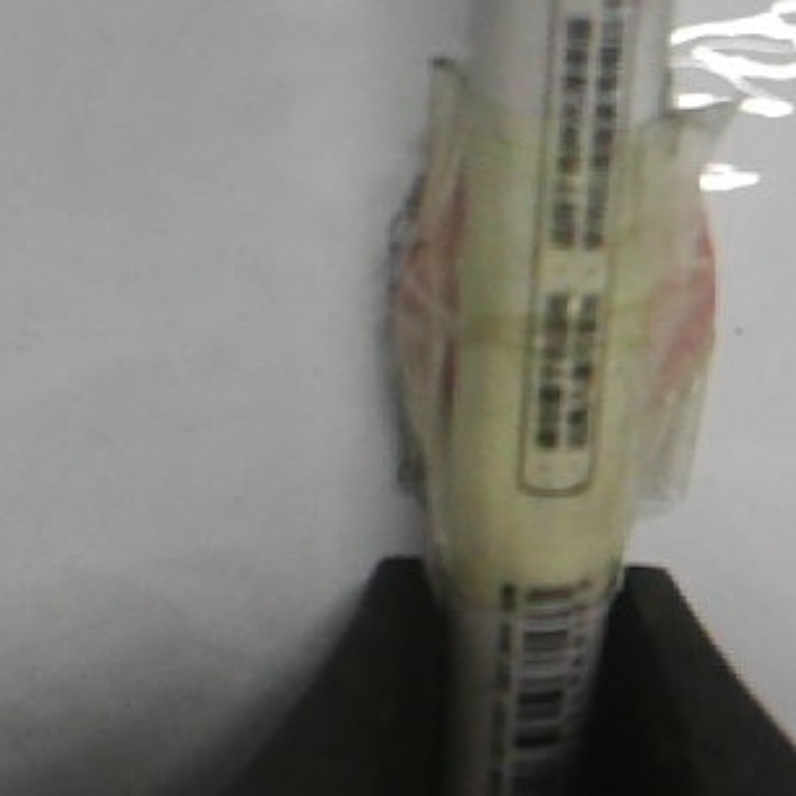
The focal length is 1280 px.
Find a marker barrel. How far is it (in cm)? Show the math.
Pixel: (565, 349)
Endpoints: (459, 301), (646, 317)
Span in pixels = √((646 - 459)² + (317 - 301)²) = 188 px
Real span ≈ 1.4 cm
Depth = focal length · real span / span in pixels = 1280 · 1.4 / 188 = 9.5 cm
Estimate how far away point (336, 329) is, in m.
0.12
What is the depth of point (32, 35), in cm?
11.4
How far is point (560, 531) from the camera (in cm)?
10.2
